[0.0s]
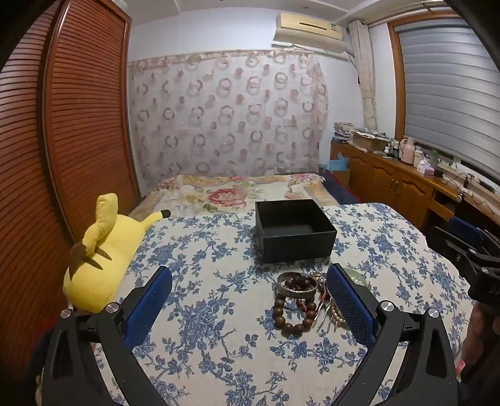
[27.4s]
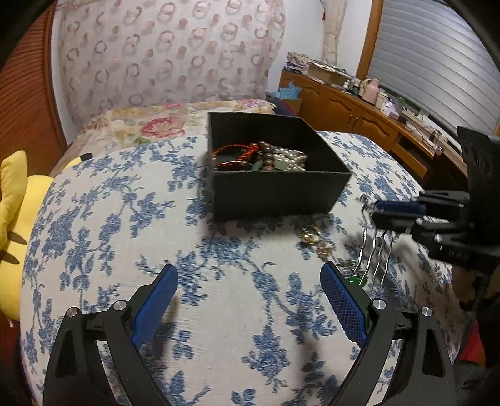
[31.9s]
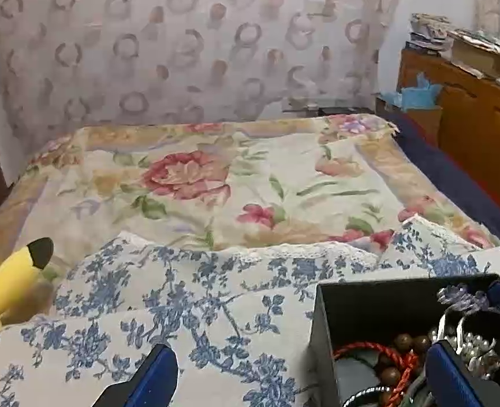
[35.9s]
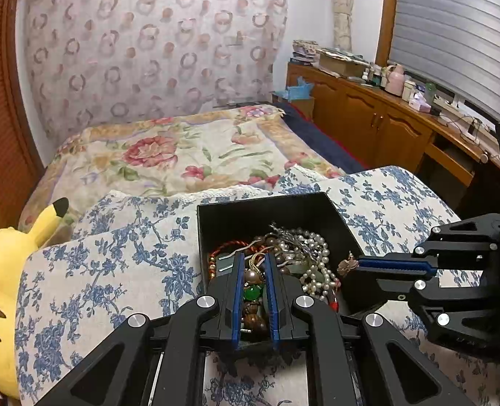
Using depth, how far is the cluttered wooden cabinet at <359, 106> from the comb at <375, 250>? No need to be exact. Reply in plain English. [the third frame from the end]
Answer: About 147 centimetres.
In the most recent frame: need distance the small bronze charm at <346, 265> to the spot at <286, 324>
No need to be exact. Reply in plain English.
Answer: Straight line: 8 centimetres.
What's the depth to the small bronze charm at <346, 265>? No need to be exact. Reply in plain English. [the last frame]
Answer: Roughly 14 centimetres.
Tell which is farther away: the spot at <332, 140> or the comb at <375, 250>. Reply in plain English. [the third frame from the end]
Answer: I'd go with the spot at <332, 140>.
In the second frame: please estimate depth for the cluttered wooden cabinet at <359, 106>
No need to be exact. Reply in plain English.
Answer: Maybe 113 centimetres.
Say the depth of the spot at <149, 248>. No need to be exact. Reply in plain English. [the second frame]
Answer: I'd estimate 15 centimetres.
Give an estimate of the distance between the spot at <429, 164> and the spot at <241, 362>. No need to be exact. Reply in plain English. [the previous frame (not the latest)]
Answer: Straight line: 106 centimetres.
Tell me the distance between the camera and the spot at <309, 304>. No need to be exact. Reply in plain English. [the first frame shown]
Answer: It's about 23 centimetres away.
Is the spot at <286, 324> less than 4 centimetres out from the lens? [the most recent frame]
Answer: no
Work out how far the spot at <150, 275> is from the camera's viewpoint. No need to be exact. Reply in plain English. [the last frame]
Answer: Around 20 centimetres.
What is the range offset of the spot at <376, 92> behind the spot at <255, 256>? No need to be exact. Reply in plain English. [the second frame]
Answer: It's 96 centimetres farther away.
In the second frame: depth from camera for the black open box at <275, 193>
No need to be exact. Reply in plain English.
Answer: About 16 centimetres.
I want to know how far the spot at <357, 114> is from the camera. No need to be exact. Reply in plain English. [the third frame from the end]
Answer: Maybe 118 centimetres.
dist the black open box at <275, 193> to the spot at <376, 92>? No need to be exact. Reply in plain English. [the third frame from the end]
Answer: Roughly 173 centimetres in a straight line.
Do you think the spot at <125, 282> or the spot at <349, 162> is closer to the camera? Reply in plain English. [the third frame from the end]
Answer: The spot at <125, 282> is nearer the lens.
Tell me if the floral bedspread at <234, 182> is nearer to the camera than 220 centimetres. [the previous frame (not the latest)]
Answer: yes
